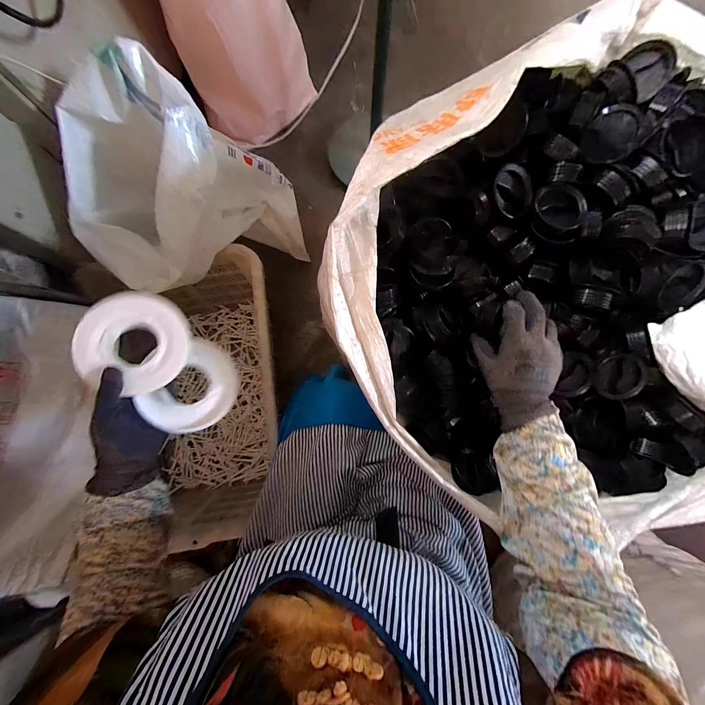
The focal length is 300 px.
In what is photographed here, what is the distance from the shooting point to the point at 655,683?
22.0 cm

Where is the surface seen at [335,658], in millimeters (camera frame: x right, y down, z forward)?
(-13, 220, 213)

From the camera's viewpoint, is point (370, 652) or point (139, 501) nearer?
point (370, 652)

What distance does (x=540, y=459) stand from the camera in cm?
33.0

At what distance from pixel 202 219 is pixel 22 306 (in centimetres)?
40.1

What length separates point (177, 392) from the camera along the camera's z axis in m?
0.42

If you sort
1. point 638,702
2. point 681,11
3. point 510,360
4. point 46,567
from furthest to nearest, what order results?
point 46,567
point 681,11
point 510,360
point 638,702

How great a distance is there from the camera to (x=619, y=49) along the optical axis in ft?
1.43

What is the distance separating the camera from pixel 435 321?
403 millimetres

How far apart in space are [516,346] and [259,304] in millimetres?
521

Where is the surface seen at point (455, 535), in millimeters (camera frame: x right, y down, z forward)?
(155, 276, 447)

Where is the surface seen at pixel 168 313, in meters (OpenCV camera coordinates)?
(-0.245, -0.053, 0.395)

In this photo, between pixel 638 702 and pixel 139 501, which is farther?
pixel 139 501

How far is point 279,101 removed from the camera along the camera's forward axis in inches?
37.31

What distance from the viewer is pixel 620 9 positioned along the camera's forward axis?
0.39 metres

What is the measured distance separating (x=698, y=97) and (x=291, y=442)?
0.76 m

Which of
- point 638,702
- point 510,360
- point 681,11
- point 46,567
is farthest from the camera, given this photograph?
point 46,567

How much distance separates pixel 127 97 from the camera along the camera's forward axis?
1.684ft

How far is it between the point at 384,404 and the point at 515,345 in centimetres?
17.4

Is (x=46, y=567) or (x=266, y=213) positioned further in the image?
(x=266, y=213)

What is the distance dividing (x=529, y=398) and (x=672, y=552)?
689 mm

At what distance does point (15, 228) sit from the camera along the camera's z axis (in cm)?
54.9

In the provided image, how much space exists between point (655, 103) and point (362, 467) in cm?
66.0
